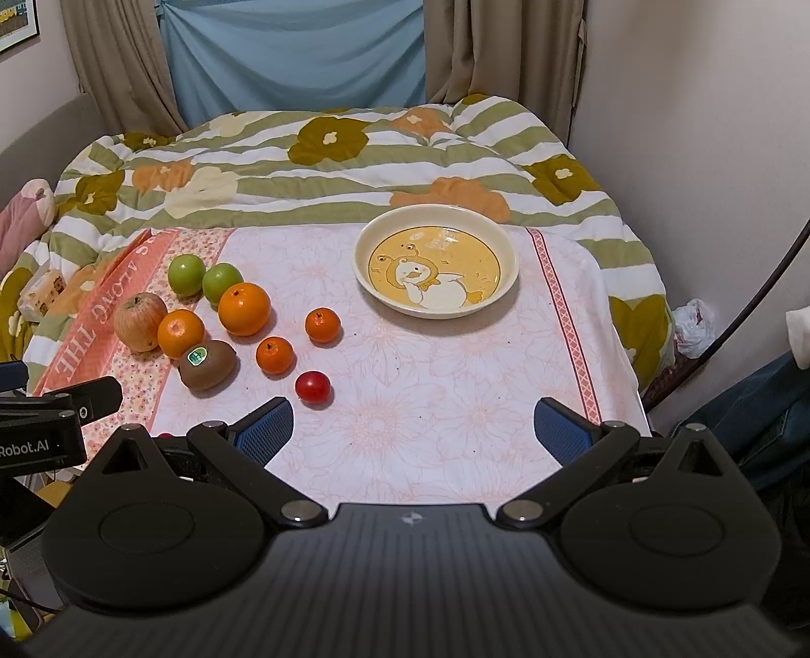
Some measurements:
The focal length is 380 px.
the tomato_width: 3.5cm
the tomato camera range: 33.7cm
